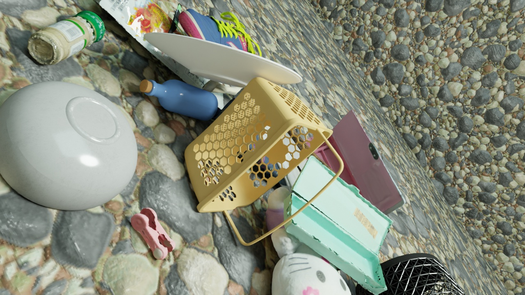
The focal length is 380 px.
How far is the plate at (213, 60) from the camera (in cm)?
54.3
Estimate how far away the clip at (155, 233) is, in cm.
39.9
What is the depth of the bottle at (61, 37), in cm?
45.7
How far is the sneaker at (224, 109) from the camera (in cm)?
66.1
